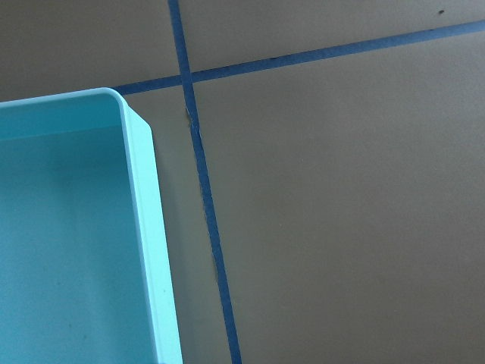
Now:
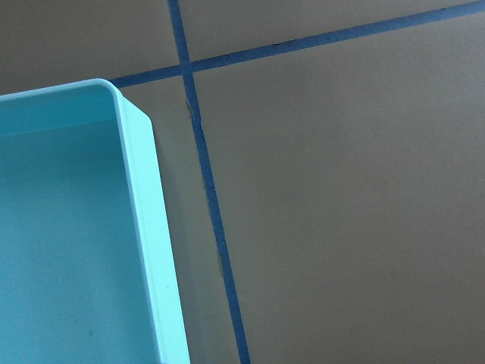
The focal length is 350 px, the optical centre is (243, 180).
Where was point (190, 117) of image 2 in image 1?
[189, 125]
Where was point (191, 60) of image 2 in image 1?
[191, 71]
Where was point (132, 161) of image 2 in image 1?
[135, 167]
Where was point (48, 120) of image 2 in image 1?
[50, 125]
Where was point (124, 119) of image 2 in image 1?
[129, 126]
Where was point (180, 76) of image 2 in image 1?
[180, 86]
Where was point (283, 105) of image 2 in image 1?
[279, 116]
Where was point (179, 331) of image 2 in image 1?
[174, 335]
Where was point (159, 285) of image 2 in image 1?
[157, 289]
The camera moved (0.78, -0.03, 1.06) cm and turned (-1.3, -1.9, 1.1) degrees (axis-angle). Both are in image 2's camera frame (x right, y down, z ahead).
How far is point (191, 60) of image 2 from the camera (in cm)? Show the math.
In image 1: (191, 71)
Lens distortion: small
Corrected for the turn = (191, 71) rotated by (1.3, 1.9, -1.1) degrees = (200, 64)
Shift in x = 200 − 191 = 9 px, too small to triangulate
Depth by eye ≈ 34.0 cm
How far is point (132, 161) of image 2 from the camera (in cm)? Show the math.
In image 1: (135, 167)
Lens distortion: small
Corrected for the turn = (135, 167) rotated by (1.3, 1.9, -1.1) degrees = (147, 161)
Shift in x = 147 − 132 = 15 px
Pixels from centre = 147 − 243 = -96 px
Depth = (focal length × move right − pixels from centre × move ahead) / shift = (350 × 0.78 − (-96) × 1.06) / 15 = (273 − (-101.76)) / 15 = 374.76 / 15 = 25.0 cm
